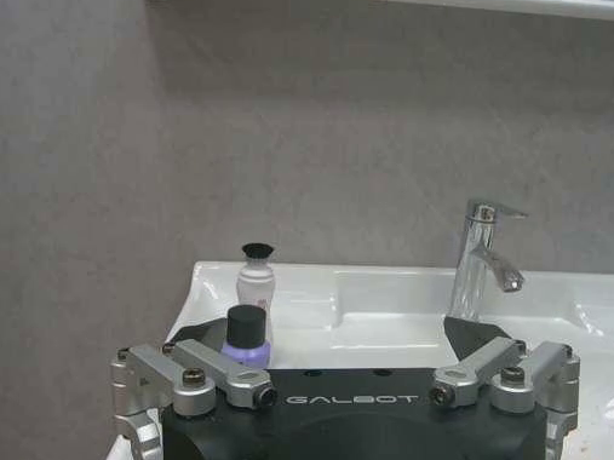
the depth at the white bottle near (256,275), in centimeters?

51.5

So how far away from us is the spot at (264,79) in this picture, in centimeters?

65.8

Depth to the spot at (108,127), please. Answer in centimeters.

65.3

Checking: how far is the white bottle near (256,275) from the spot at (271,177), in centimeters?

21.6

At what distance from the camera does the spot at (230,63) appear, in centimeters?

64.8

